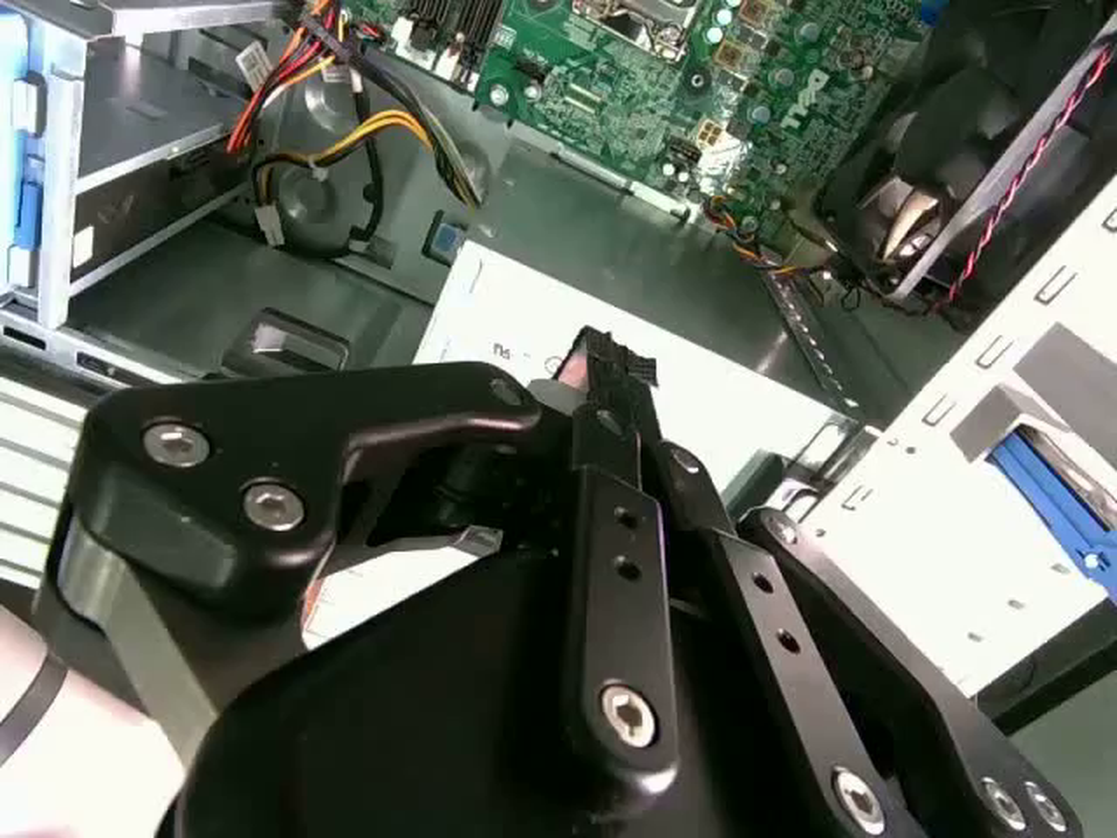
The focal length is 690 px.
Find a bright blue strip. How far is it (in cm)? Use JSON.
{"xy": [1046, 498], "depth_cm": 32.5}
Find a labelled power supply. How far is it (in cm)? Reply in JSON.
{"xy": [733, 393], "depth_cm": 22.1}
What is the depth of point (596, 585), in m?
0.077
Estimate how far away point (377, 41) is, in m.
0.291
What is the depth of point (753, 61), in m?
0.293
